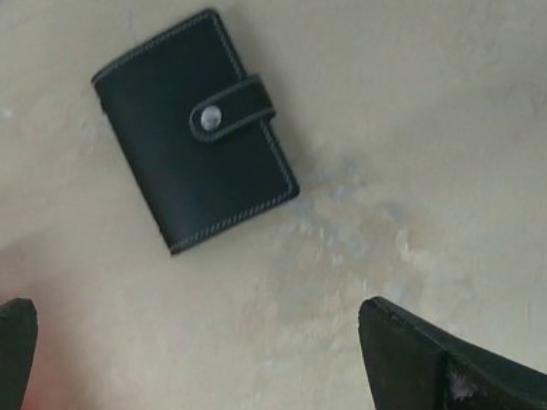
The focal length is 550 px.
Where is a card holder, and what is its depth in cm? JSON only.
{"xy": [189, 116], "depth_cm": 27.1}
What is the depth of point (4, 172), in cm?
32.3
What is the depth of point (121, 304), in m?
0.311
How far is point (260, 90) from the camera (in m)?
0.267
